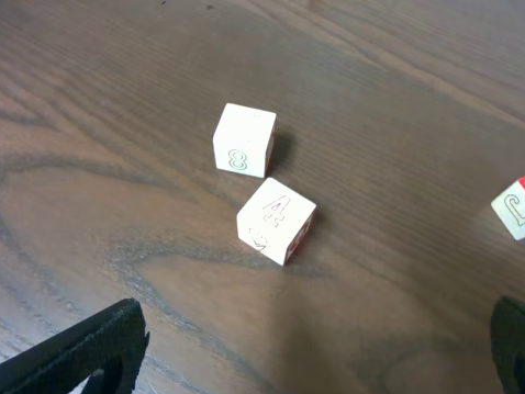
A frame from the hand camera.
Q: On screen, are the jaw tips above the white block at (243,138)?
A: no
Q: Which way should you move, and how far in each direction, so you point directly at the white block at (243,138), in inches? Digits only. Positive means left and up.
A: 1.5, 0.7
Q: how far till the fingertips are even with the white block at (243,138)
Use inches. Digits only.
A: 4.7
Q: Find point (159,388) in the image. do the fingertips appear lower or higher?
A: higher
